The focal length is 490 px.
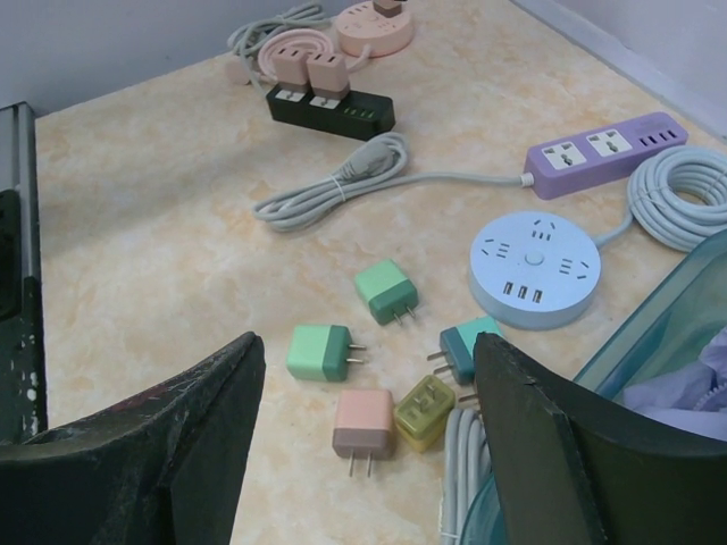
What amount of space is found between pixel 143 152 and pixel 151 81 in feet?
0.548

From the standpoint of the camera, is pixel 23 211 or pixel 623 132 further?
pixel 23 211

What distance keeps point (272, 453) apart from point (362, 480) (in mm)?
73

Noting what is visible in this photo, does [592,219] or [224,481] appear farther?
[592,219]

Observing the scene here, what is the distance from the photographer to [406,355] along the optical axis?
16.00 inches

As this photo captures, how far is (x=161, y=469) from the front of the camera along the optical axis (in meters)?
0.081

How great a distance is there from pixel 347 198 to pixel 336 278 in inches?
3.78

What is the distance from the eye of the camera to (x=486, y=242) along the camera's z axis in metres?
0.429

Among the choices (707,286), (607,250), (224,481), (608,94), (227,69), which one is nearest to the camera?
(224,481)

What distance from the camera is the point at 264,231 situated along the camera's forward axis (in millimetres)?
514

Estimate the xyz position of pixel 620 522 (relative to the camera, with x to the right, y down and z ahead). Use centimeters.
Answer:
(3.3, 3.2, 6.0)

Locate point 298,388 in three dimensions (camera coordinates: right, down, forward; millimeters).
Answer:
(-53, 95, 403)

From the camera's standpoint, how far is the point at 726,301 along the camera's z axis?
363 mm

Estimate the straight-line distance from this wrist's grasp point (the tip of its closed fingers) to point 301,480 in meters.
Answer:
0.251

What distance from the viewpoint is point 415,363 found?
0.401 meters

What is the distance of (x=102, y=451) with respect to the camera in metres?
0.067

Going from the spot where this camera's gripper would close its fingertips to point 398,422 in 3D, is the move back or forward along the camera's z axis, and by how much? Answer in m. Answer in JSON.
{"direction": "forward", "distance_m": 0.189}

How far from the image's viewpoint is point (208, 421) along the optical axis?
0.330 feet

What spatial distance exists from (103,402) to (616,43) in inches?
28.08

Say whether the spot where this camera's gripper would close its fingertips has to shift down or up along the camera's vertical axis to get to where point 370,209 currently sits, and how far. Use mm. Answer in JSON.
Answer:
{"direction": "up", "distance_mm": 87}

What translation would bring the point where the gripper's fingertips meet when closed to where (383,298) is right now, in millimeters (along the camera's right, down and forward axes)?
(14, 0, 263)

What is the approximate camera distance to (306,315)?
0.445 m

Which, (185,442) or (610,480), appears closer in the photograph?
(610,480)

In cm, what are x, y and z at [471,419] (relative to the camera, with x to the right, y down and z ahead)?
(7.4, 9.9, 32.8)

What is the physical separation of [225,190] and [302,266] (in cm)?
15.4

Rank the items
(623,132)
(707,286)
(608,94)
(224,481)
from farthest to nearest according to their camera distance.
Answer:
(608,94) > (623,132) > (707,286) > (224,481)

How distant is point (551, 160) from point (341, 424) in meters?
0.322
